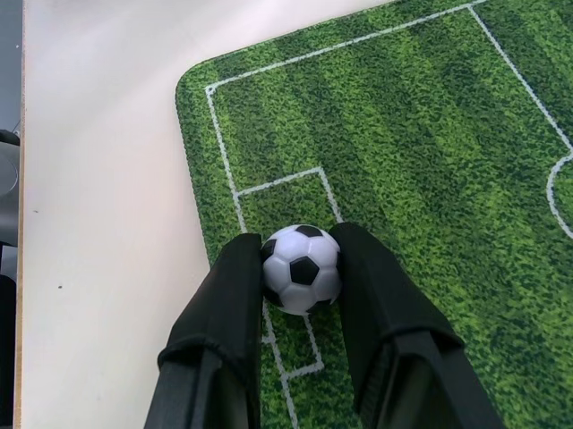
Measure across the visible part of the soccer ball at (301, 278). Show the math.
Physical size ≈ 2.2 cm
Edges: (299, 225), (303, 315)
Size in pixels = √((303 − 299)² + (315 − 225)²) = 90 px
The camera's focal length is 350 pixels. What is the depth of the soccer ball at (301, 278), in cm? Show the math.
Depth = focal length × physical size ÷ size in pixels = 350 × 2.2 ÷ 90 = 8.6 cm
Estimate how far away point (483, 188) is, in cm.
11.0
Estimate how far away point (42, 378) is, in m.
0.10
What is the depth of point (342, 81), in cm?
13.1
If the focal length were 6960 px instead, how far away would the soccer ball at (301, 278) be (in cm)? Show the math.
Depth = focal length × physical size ÷ size in pixels = 6960 × 2.2 ÷ 90 = 170.1 cm
